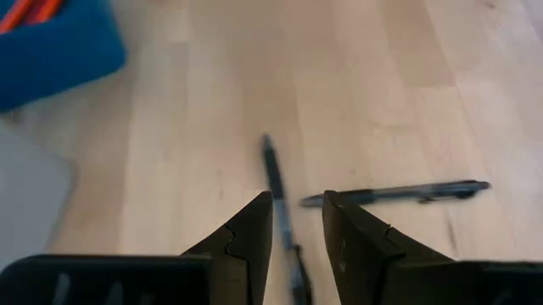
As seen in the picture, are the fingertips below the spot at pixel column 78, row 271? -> No.
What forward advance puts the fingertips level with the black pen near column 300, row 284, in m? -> Around 0.048 m forward.
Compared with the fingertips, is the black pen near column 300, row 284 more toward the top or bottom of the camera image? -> The black pen near column 300, row 284 is closer to the bottom edge than the fingertips.
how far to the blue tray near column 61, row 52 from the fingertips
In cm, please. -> approx 22.2 cm
